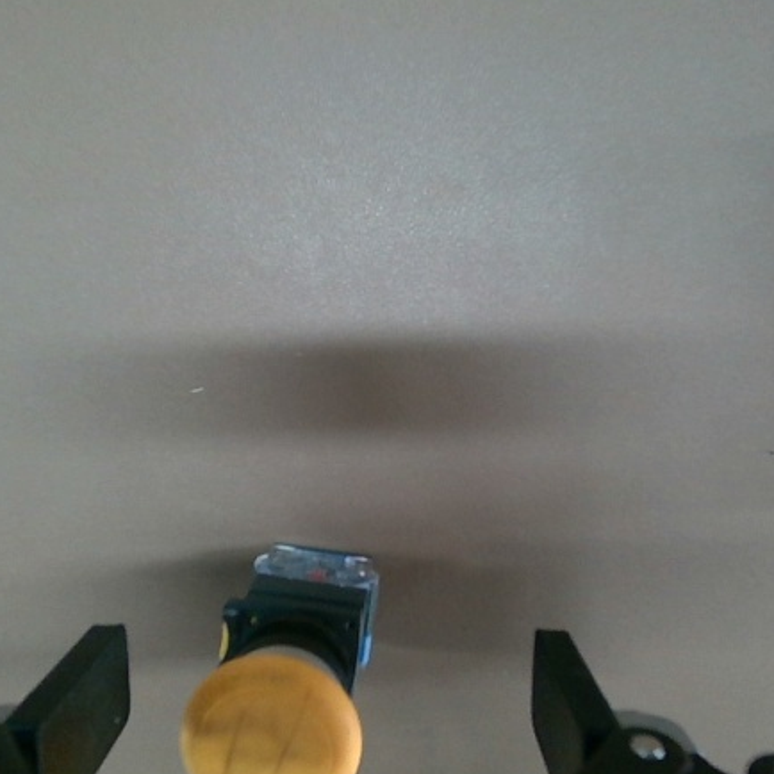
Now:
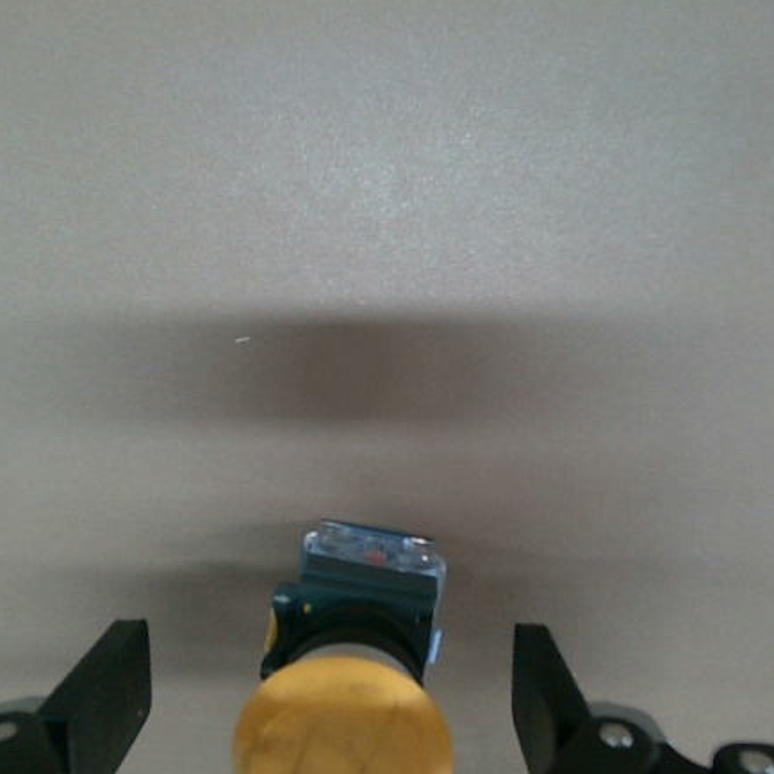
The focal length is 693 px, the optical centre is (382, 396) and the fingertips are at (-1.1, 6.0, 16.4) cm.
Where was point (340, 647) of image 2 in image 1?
[272, 649]
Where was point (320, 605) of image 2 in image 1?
[264, 616]
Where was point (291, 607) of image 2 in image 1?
[239, 619]
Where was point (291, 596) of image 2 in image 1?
[239, 610]
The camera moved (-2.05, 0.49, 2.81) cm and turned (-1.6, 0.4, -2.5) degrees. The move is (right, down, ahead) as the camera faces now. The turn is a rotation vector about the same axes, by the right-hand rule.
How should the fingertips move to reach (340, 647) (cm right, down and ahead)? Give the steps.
In image 1: (272, 649)
Lens distortion: small
Corrected for the turn = (272, 649) rotated by (1.6, -0.4, 2.5) degrees = (258, 622)
Disparity in x = 258 − 340 = -82 px
Pixels from centre = 258 − 382 = -124 px
Depth = (focal length × move right − pixels from centre × move ahead) ÷ disparity = (693 × (-2.05) − (-124) × 2.81) ÷ (-82) = (-1420.65 − (-348.44)) ÷ (-82) = -1072.21 ÷ (-82) = 13.1 cm
Right of the camera = (x − centre x) × depth ÷ focal length = (340 − 382) × 13.1 ÷ 693 = -0.8 cm
Down from the camera = (y − centre y) × depth ÷ focal length = (647 − 396) × 13.1 ÷ 693 = 4.7 cm
Offset = (right, down, depth) − fingertips = (-0.8, 4.7, 13.1) − (-1.1, 6.0, 16.4) = (0.3, -1.3, -3.3) cm
If I closed now, would that point be between the fingertips? maybe
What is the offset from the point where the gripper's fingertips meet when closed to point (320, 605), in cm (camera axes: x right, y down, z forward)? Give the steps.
In image 1: (264, 616)
Lens distortion: small
Corrected for the turn = (264, 616) rotated by (1.6, -0.4, 2.5) degrees = (251, 590)
Disparity in x = 251 − 320 = -69 px
Pixels from centre = 251 − 382 = -131 px
Depth = (focal length × move right − pixels from centre × move ahead) ÷ disparity = (693 × (-2.05) − (-131) × 2.81) ÷ (-69) = (-1420.65 − (-368.11)) ÷ (-69) = -1052.54 ÷ (-69) = 15.3 cm
Right of the camera = (x − centre x) × depth ÷ focal length = (320 − 382) × 15.3 ÷ 693 = -1.4 cm
Down from the camera = (y − centre y) × depth ÷ focal length = (605 − 396) × 15.3 ÷ 693 = 4.6 cm
Offset = (right, down, depth) − fingertips = (-1.4, 4.6, 15.3) − (-1.1, 6.0, 16.4) = (-0.3, -1.4, -1.1) cm
If I closed now, would that point be between the fingertips? maybe
